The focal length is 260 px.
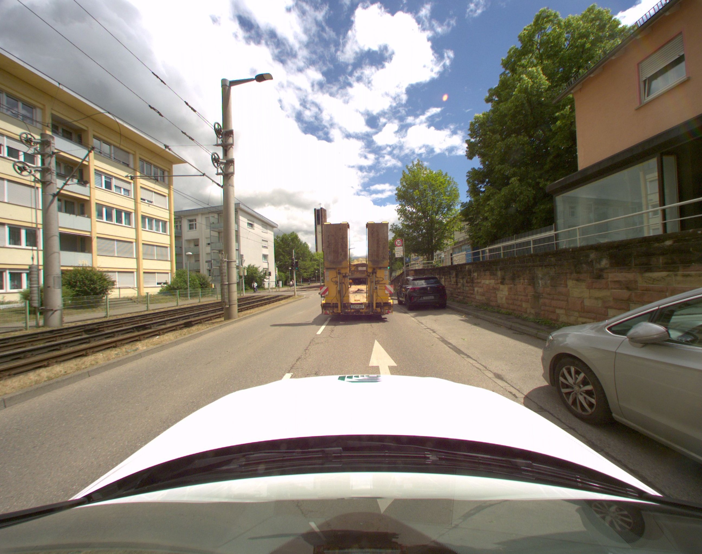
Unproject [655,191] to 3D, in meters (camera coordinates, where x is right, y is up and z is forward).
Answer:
(7.94, 2.20, 6.96)

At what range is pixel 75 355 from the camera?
616 cm

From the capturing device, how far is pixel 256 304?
16.9m

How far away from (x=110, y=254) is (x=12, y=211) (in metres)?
6.06

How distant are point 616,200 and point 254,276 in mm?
40385

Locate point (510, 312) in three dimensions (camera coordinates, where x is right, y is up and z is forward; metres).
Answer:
(4.93, -1.17, 8.37)

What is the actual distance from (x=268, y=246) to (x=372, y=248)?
45268 millimetres

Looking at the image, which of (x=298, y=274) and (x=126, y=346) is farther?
(x=298, y=274)

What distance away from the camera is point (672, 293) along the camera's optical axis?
2.02 m

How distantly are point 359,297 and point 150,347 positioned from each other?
625 centimetres

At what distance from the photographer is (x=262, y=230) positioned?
49.1m

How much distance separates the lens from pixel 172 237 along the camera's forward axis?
27349 millimetres

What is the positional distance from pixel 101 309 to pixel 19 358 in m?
12.0

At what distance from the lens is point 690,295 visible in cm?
188

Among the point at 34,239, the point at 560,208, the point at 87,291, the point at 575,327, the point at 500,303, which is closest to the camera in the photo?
the point at 575,327

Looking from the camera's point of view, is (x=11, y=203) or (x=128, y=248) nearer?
(x=11, y=203)

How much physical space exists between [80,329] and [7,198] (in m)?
12.8

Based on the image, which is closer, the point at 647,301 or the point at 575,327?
the point at 647,301

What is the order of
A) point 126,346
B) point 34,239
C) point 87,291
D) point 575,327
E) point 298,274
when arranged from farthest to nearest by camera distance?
1. point 298,274
2. point 34,239
3. point 87,291
4. point 126,346
5. point 575,327

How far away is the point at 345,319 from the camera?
31.6 feet

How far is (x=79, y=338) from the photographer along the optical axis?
341 inches

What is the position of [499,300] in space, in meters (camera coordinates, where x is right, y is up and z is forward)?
(4.95, -0.86, 9.05)

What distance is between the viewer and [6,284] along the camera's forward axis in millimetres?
15483
